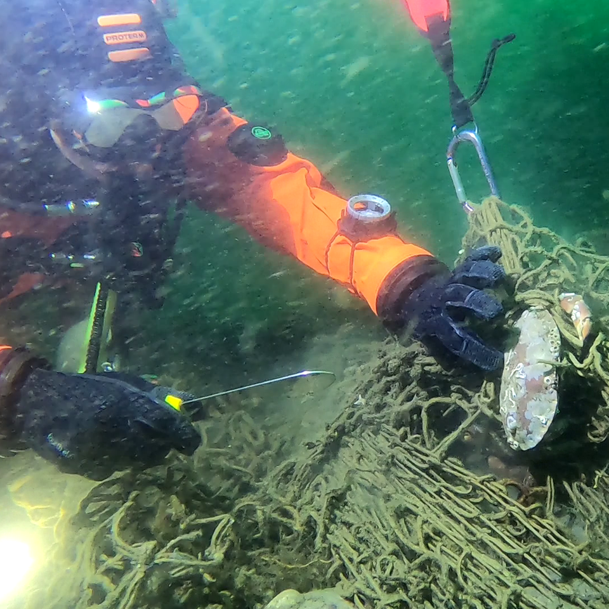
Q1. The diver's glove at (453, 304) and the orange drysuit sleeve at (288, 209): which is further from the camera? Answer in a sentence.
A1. Between the diver's glove at (453, 304) and the orange drysuit sleeve at (288, 209), the more distant from the lens is the orange drysuit sleeve.

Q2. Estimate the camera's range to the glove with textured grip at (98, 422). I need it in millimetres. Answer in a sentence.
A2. The distance from the camera to the glove with textured grip at (98, 422) is 633 mm.

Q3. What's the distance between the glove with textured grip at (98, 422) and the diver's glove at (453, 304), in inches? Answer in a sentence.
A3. The Euclidean distance from the glove with textured grip at (98, 422) to the diver's glove at (453, 304) measures 14.0 in.

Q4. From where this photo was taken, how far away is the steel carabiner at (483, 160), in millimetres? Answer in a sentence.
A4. The steel carabiner at (483, 160) is at a depth of 813 mm.

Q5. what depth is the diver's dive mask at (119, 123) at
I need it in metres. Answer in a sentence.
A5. Relative to the camera, the diver's dive mask at (119, 123) sits at a depth of 0.757 m.

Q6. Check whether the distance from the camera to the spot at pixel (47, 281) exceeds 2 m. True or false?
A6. False

